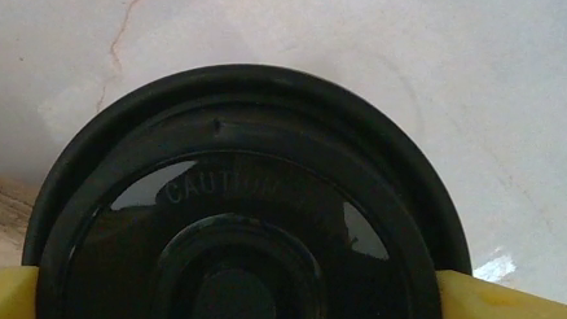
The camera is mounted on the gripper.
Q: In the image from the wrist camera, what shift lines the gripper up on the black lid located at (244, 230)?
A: 0.1 centimetres right, 1.9 centimetres up
